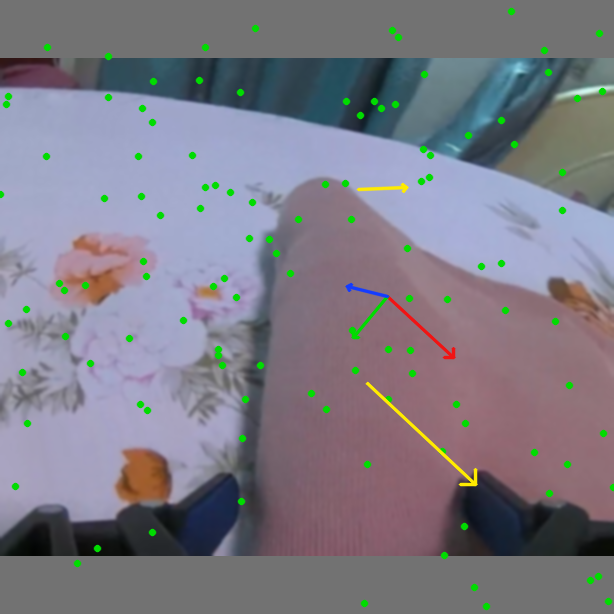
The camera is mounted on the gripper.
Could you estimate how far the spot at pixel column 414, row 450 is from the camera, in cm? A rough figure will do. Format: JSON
{"value_cm": 13}
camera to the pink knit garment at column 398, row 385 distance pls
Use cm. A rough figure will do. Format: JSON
{"value_cm": 15}
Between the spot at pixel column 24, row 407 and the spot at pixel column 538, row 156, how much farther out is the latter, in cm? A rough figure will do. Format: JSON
{"value_cm": 106}
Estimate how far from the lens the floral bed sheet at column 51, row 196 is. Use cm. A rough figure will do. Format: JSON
{"value_cm": 27}
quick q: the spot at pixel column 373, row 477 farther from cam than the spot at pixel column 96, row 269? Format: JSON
{"value": false}
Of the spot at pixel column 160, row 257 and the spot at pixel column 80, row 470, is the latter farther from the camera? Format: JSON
{"value": false}
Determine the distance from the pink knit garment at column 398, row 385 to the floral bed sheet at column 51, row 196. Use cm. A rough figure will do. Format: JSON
{"value_cm": 25}
